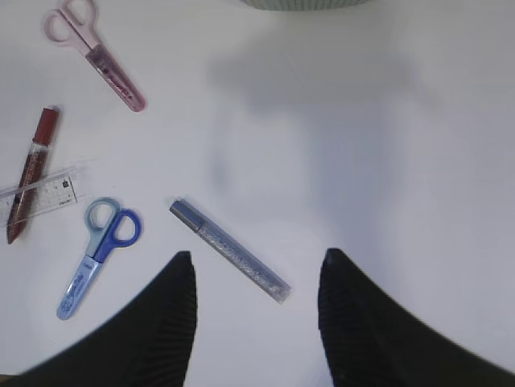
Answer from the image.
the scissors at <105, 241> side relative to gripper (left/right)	Left.
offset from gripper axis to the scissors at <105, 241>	135 mm left, then 131 mm down.
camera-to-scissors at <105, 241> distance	366 mm.
